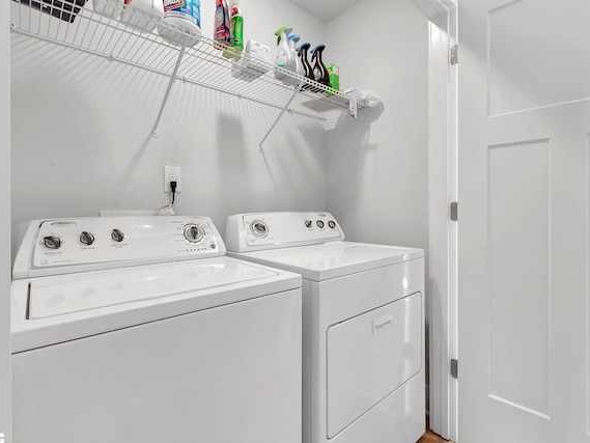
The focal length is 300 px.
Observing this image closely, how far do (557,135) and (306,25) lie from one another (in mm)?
1776

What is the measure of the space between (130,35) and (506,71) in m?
1.64

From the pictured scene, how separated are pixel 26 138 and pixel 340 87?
185 centimetres

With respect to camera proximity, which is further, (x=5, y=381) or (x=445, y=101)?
(x=445, y=101)

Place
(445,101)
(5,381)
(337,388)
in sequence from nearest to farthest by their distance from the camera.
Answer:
1. (5,381)
2. (337,388)
3. (445,101)

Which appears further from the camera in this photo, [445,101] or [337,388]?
[445,101]

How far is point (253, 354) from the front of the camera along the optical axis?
865mm

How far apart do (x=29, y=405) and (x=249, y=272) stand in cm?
61

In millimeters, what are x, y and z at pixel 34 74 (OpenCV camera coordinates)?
(-1028, -583, 1227)

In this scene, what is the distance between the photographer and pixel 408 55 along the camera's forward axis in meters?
1.81

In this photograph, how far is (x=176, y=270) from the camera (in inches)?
43.6

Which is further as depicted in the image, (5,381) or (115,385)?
(115,385)

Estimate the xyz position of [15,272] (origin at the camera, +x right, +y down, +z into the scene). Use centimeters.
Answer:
(-87, 16, 97)

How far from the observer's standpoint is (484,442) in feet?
4.58

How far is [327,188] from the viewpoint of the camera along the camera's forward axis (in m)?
2.35

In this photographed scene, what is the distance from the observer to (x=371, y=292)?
1.22 meters

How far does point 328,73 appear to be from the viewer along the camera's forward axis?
1.93 meters

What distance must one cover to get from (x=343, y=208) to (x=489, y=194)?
1.01m

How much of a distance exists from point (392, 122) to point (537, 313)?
50.5 inches

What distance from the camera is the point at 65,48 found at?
1.29 metres

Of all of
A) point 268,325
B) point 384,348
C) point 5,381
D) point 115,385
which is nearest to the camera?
point 5,381

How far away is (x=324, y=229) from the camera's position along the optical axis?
1921 mm

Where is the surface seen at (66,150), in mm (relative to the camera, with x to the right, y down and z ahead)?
(-957, -296, 1299)
